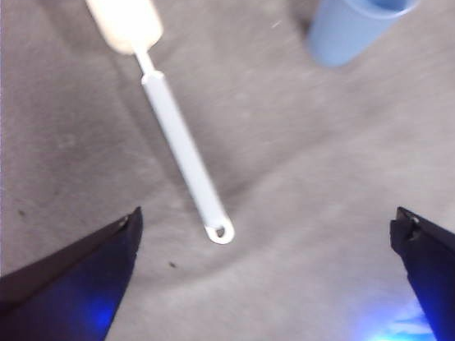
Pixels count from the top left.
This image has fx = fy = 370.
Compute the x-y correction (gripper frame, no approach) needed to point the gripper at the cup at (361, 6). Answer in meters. Shift 0.083 m right and 0.072 m up.
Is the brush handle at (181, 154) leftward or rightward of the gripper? From what I can see, left.
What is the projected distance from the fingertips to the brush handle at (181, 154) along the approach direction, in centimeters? The brush handle at (181, 154): 19.1 cm.
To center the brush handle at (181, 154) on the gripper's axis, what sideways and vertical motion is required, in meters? Move 0.077 m left and 0.051 m down.
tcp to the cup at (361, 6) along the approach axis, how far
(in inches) Something like 9.6 in.
